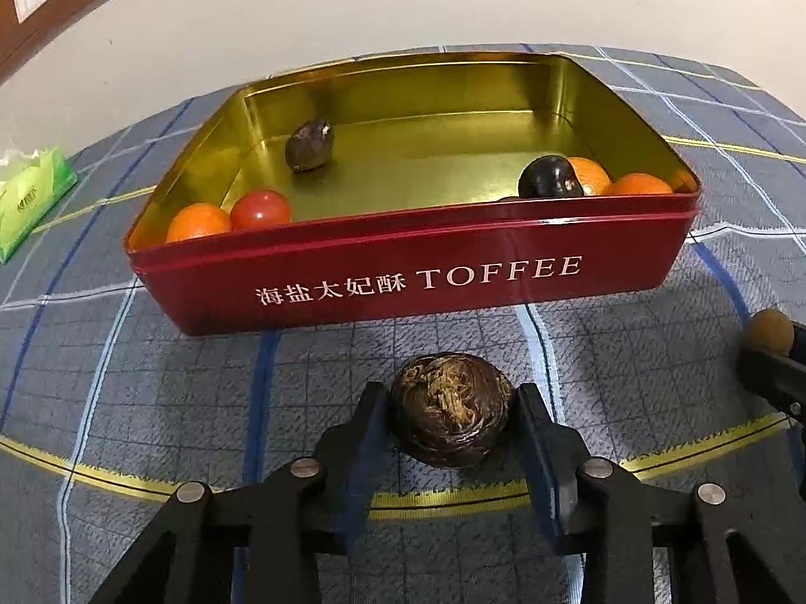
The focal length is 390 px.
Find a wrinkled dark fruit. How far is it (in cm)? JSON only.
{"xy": [449, 399], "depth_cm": 10.3}
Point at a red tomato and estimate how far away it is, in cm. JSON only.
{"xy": [257, 209], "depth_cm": 16.1}
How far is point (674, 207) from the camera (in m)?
0.125
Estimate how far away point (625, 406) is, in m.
0.124
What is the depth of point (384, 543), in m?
0.097
